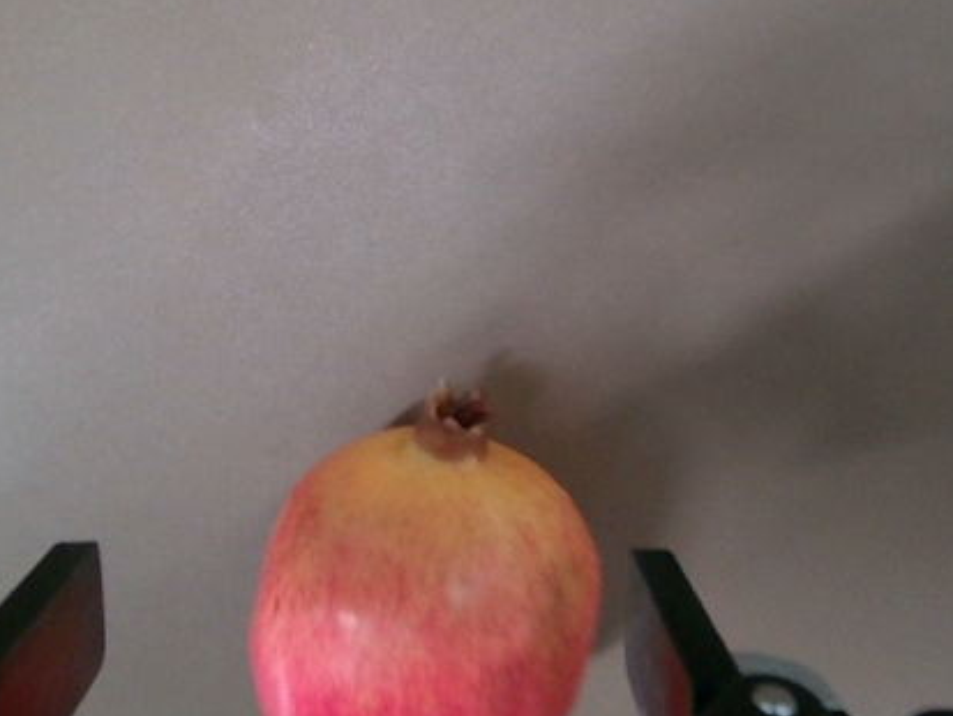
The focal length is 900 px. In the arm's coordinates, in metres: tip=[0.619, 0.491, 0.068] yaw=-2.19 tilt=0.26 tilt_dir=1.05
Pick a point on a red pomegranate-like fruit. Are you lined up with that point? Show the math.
Red pomegranate-like fruit: pixel (428, 603)
Spot straight below the gripper: (378, 558)
Gap right in the picture ≈ 0.010 m
Gap up in the picture ≈ -0.007 m
Picture right, in the arm's axes = (cos(yaw), sin(yaw)) = (cos(-2.19), sin(-2.19)) = (-0.580, -0.814)
Picture up, in the arm's axes = (-sin(yaw), cos(yaw)) = (0.814, -0.580)
Move = gap right * picture right + gap up * picture up = 0.010 * (-0.580, -0.814) + (-0.007) * (0.814, -0.580) = (-0.011, -0.004) m
Target = tip + move = (0.619, 0.491) + (-0.011, -0.004) = (0.608, 0.487) m
Distance to move = sqrt((-0.011)^2 + (-0.004)^2) = 0.012 m
Lined up (within 0.02 m)? 0.012 < 0.02, so yes
